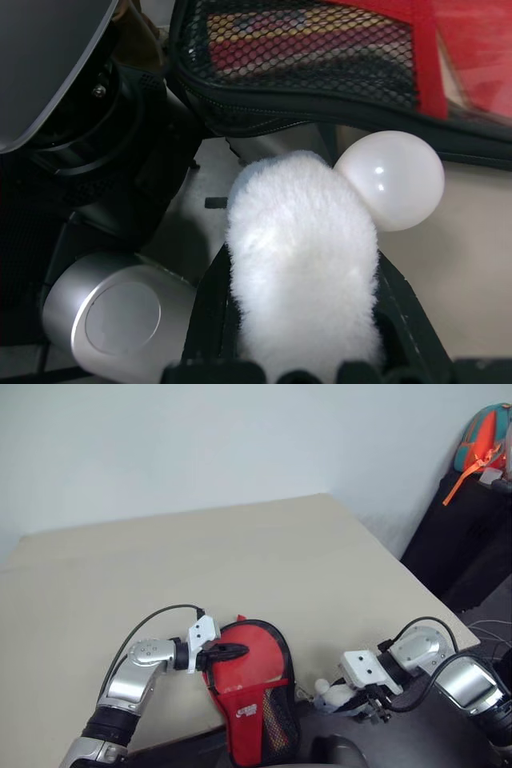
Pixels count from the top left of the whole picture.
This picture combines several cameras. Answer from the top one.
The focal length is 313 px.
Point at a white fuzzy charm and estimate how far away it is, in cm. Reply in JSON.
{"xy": [305, 255], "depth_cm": 6.5}
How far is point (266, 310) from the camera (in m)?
0.062
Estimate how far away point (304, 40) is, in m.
0.157
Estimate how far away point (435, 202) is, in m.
0.085
